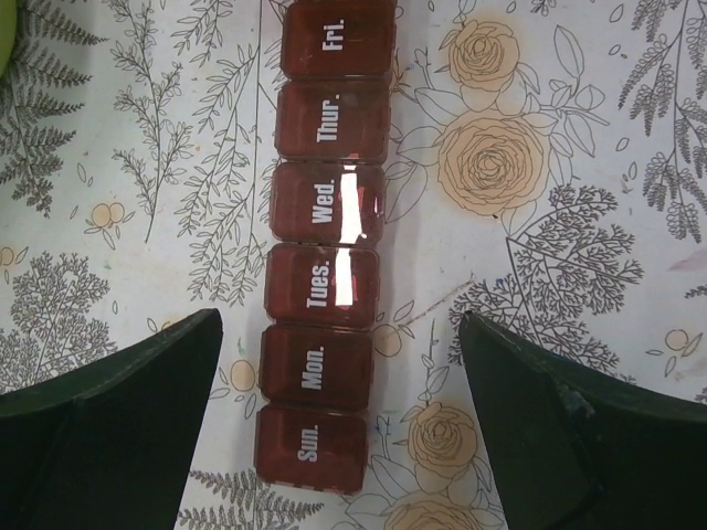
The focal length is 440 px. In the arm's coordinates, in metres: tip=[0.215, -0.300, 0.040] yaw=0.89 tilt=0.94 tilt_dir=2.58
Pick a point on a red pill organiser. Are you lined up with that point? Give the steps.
Red pill organiser: at (333, 129)
Going straight down, the gripper lands at: (340, 321)
Gap right in the picture ≈ -0.002 m
Gap up in the picture ≈ 0.065 m
Picture right, in the arm's axes = (cos(yaw), sin(yaw)) = (cos(0.89), sin(0.89)) = (0.629, 0.777)
Picture up, in the arm's axes = (-sin(yaw), cos(yaw)) = (-0.777, 0.629)
Move = gap right * picture right + gap up * picture up = -0.002 * (0.629, 0.777) + 0.065 * (-0.777, 0.629) = (-0.052, 0.039) m
Target = tip + move = (0.215, -0.300) + (-0.052, 0.039) = (0.163, -0.261) m
Distance to move = sqrt((-0.052)^2 + 0.039^2) = 0.065 m
Lined up (within 0.02 m)? 0.065 >= 0.02, so no
